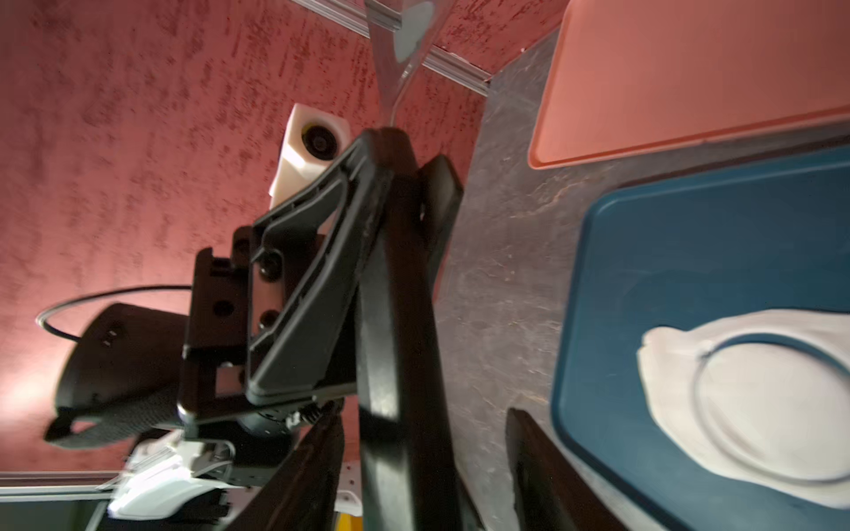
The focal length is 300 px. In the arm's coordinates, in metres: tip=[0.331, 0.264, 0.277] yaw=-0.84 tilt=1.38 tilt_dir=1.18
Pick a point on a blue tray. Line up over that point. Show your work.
Blue tray: at (701, 248)
Where the gripper would land: (421, 430)
Offset right in the image ≈ 0.012 m
Offset up in the image ≈ 0.142 m
Image right, in the arm's axes = (cos(yaw), sin(yaw)) = (cos(-0.84), sin(-0.84)) = (0.667, -0.745)
Image up, in the arm's axes = (-sin(yaw), cos(yaw)) = (0.745, 0.667)
Move = offset right × image right + offset up × image up = 0.012 × (0.667, -0.745) + 0.142 × (0.745, 0.667) = (0.114, 0.086) m
Target = tip + move = (0.331, 0.264) + (0.114, 0.086) = (0.445, 0.350) m
Distance to move = √(0.114² + 0.086²) = 0.143 m
Lined up already (within 0.02 m)? 0.143 ≥ 0.02, so no
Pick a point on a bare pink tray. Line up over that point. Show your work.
Bare pink tray: at (668, 74)
Where the gripper would land: (421, 430)
Offset right in the image ≈ 0.068 m
Offset up in the image ≈ 0.314 m
Image right, in the arm's axes = (cos(yaw), sin(yaw)) = (cos(-0.84), sin(-0.84)) = (0.667, -0.745)
Image up, in the arm's axes = (-sin(yaw), cos(yaw)) = (0.745, 0.667)
Move = offset right × image right + offset up × image up = 0.068 × (0.667, -0.745) + 0.314 × (0.745, 0.667) = (0.279, 0.159) m
Target = tip + move = (0.331, 0.264) + (0.279, 0.159) = (0.610, 0.423) m
Distance to move = √(0.279² + 0.159²) = 0.321 m
Lined up already (within 0.02 m)? 0.321 ≥ 0.02, so no
